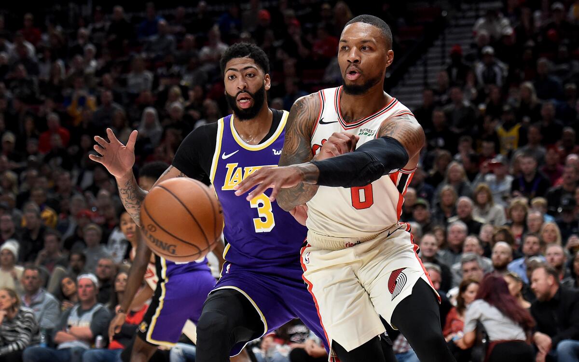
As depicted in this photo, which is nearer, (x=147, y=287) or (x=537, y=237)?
(x=147, y=287)

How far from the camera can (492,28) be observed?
1321 cm

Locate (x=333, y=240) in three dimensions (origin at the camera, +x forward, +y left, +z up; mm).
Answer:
(3898, -225, -306)

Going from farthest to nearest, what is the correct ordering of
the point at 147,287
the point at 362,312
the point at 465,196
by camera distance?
the point at 465,196, the point at 147,287, the point at 362,312

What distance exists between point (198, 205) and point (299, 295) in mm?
806

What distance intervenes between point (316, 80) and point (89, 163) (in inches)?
168

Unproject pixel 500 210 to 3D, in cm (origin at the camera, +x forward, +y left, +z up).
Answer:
(920, -256, -35)

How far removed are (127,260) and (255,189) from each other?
24.4ft

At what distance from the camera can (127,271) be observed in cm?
854

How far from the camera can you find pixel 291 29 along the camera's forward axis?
14.4 metres

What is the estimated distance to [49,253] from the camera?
10789mm

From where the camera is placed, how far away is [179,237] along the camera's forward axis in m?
4.02

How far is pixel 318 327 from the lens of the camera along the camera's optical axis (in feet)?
14.1

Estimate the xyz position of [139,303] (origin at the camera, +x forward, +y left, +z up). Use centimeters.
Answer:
(645, 128, -104)

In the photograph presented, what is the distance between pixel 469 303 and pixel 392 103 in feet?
12.9

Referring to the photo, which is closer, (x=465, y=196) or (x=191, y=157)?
(x=191, y=157)

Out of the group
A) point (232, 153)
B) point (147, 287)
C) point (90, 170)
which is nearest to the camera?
point (232, 153)

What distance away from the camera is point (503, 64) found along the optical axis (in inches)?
480

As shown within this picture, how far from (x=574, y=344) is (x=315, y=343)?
8.02ft

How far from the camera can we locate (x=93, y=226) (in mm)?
10570

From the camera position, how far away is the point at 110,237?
430 inches

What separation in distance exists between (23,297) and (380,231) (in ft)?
22.7

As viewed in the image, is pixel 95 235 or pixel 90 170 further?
pixel 90 170
